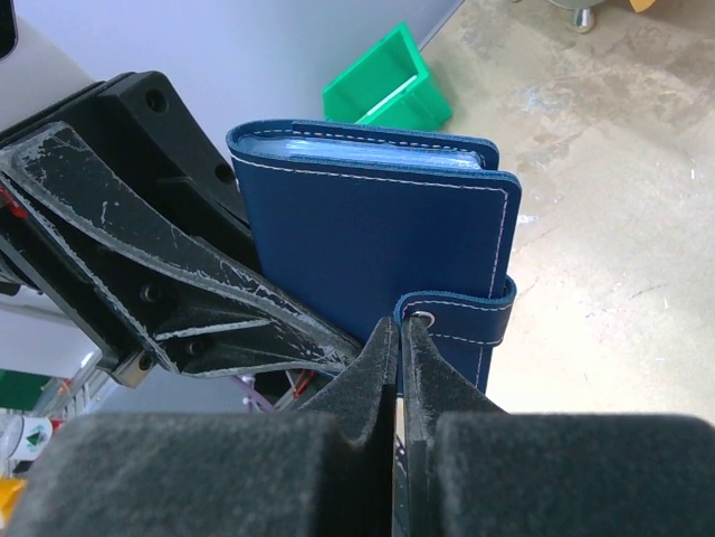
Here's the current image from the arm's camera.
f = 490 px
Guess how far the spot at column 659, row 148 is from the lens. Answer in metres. 0.427 metres
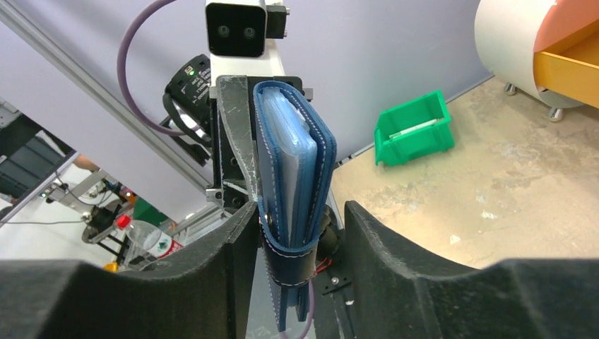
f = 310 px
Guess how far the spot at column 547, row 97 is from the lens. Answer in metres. 0.515 metres
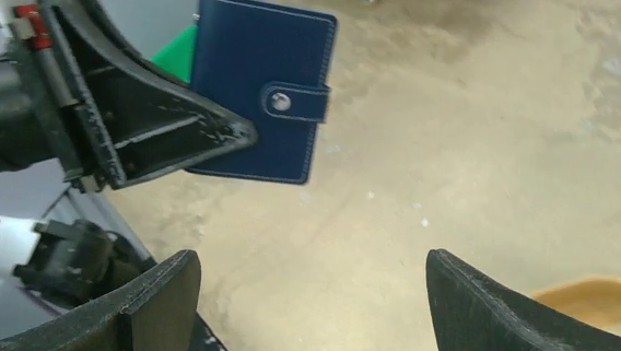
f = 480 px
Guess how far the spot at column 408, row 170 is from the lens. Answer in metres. 0.506 metres
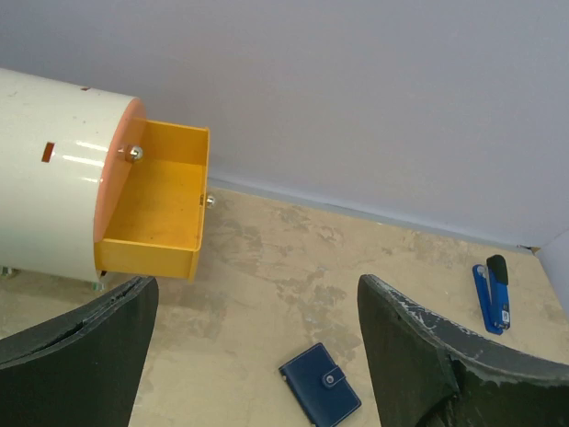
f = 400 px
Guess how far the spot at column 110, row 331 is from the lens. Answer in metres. 0.103 metres
